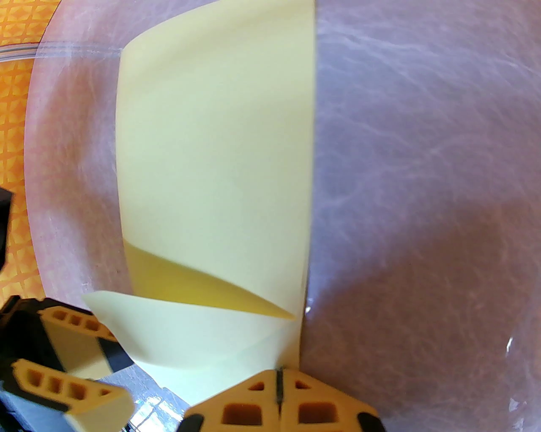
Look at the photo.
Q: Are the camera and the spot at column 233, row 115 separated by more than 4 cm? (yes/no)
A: yes
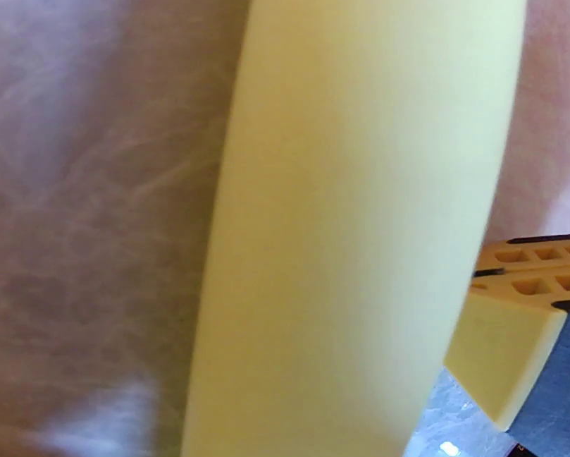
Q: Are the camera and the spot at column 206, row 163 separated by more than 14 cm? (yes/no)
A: no
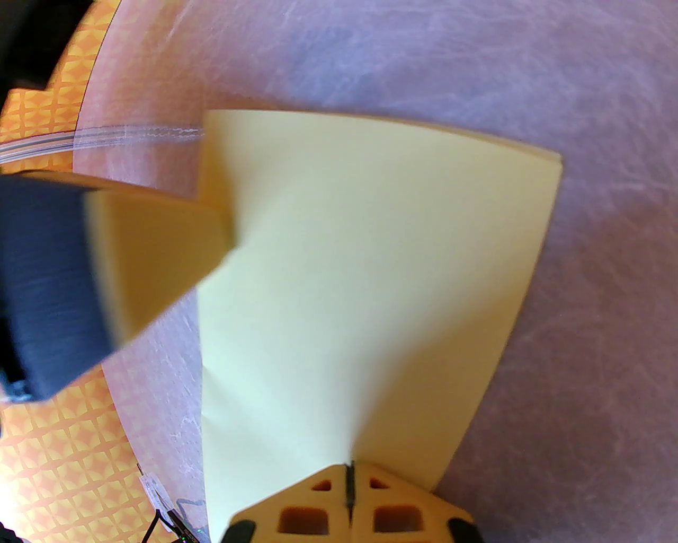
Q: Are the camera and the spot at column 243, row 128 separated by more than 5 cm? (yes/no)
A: yes
